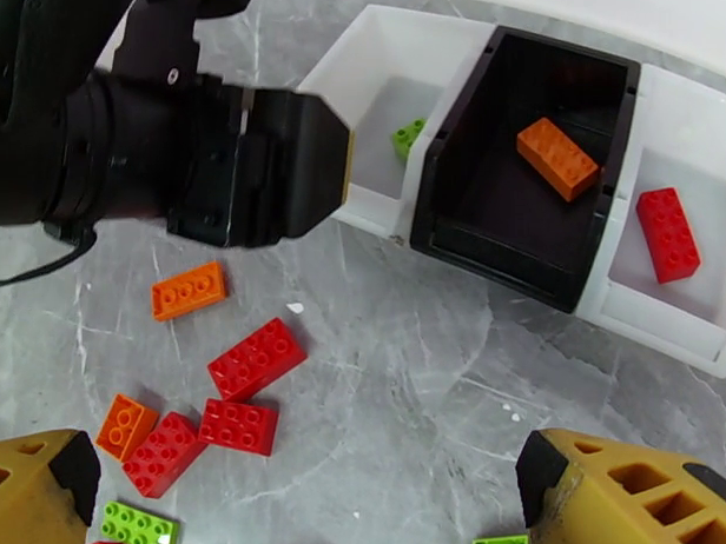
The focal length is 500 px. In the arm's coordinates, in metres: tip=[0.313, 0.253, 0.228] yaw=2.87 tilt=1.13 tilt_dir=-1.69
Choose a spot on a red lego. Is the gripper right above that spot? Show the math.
Red lego: at (667, 233)
Where the gripper would land: (421, 501)
Error right in the image ≈ 0.195 m
Error up in the image ≈ 0.132 m
Image right, in the arm's axes = (cos(yaw), sin(yaw)) = (cos(2.87), sin(2.87)) = (-0.963, 0.268)
Image up, in the arm's axes = (-sin(yaw), cos(yaw)) = (-0.268, -0.963)
Move = error right × image right + error up × image up = 0.195 × (-0.963, 0.268) + 0.132 × (-0.268, -0.963) = (-0.223, -0.075) m
New position = tip + move = (0.313, 0.253) + (-0.223, -0.075) = (0.090, 0.178) m
Length of the move = √((-0.223)² + (-0.075)²) = 0.235 m
Lined up (within 0.02 m)? 0.235 ≥ 0.02, so no
